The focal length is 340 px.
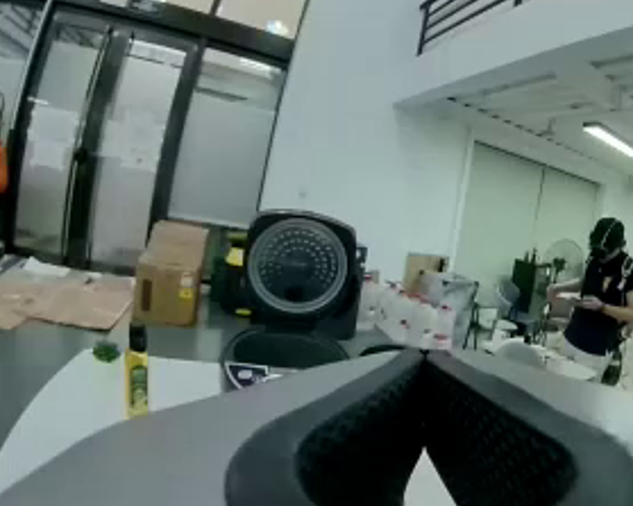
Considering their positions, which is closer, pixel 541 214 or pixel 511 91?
pixel 511 91

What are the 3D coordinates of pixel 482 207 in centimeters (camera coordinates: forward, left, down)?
(412.0, -215.9, -55.6)

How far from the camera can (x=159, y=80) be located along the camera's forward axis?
3.150 m

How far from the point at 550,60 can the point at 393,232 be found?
249.6 centimetres

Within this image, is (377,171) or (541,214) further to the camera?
(541,214)

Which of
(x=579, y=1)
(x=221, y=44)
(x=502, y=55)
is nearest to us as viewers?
(x=579, y=1)

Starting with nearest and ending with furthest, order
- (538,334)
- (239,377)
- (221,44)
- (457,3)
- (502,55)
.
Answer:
(239,377) < (502,55) < (457,3) < (221,44) < (538,334)

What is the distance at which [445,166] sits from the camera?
12.378ft

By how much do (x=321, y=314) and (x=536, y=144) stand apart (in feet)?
15.544

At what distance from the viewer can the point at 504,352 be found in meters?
1.169

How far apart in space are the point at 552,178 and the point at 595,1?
3944 millimetres

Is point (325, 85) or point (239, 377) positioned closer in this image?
point (239, 377)

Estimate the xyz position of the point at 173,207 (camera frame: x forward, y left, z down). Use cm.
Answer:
(348.3, 143.8, -41.3)

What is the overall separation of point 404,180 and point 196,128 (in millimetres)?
2280

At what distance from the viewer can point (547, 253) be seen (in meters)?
4.465

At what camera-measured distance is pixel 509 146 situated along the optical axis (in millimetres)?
3934

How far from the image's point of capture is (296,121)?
335.0 cm

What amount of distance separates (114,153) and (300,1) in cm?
248.6

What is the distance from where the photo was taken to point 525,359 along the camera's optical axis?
1177 mm

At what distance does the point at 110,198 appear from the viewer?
10.829 ft

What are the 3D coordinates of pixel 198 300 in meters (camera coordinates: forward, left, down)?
(3.100, 1.023, 0.422)

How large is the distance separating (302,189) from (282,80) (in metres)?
1.191

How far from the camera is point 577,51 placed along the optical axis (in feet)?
4.414
